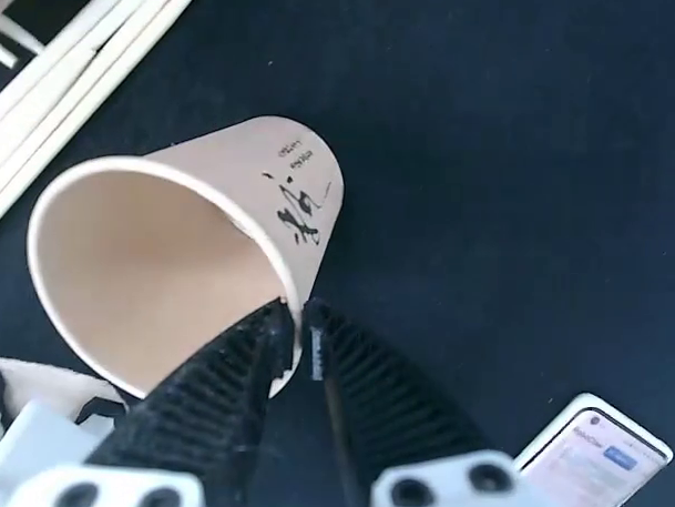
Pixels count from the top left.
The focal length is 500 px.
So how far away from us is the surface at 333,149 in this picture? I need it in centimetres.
21 cm
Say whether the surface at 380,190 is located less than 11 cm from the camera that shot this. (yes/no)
no
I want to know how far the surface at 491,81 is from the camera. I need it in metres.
0.20 m
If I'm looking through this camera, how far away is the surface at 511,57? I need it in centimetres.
20 cm
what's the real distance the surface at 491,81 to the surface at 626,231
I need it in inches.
4 in
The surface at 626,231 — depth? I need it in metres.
0.24 m
